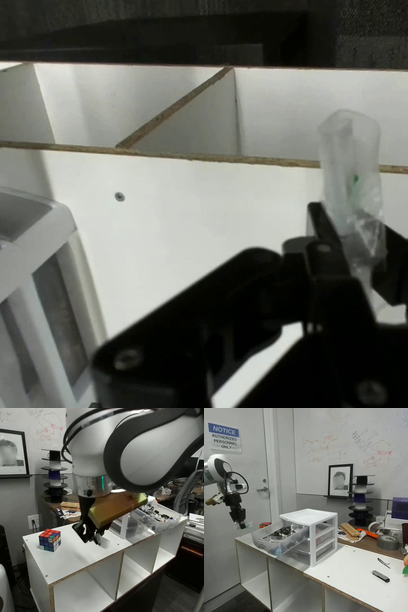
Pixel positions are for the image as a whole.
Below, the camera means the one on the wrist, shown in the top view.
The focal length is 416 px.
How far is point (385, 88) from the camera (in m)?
0.53
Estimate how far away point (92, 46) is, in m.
0.65
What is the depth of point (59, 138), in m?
0.66
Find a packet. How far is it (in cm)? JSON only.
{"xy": [350, 159], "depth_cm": 15.9}
